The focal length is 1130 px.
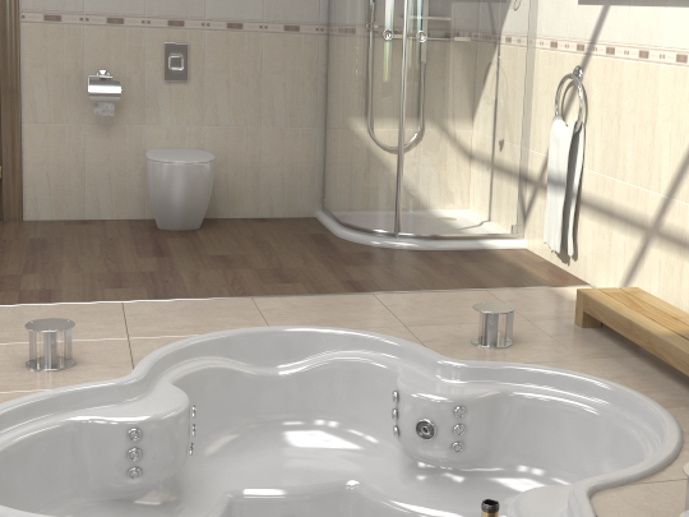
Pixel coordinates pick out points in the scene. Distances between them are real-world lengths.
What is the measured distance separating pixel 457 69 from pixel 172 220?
1.62 m

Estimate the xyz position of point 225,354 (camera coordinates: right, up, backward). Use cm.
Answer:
(-41, -33, -405)

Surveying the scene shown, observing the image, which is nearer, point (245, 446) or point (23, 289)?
point (245, 446)

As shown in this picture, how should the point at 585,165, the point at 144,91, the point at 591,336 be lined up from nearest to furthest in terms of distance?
1. the point at 591,336
2. the point at 585,165
3. the point at 144,91

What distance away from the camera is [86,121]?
19.6 ft

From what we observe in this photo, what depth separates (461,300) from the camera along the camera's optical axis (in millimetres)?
4644

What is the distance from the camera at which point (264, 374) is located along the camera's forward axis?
13.4 ft

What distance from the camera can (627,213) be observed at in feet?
15.1

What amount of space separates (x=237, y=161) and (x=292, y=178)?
31 cm

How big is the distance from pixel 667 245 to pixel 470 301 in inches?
33.1

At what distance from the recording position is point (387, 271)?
202 inches

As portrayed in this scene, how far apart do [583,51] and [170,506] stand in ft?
8.90

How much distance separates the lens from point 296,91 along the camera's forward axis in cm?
618

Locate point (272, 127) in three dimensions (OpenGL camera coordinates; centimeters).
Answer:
(-39, 72, -620)

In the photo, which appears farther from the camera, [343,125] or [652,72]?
[343,125]

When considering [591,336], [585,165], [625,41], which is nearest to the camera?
[591,336]

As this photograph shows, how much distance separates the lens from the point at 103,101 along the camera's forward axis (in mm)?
5828

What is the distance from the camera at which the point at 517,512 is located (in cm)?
281

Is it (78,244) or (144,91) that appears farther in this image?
(144,91)

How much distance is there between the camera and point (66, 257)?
17.1ft

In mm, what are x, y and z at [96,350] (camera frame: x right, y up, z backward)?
(-821, -304, -3882)

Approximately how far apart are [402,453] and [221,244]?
2.00 meters

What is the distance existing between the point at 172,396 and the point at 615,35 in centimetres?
241
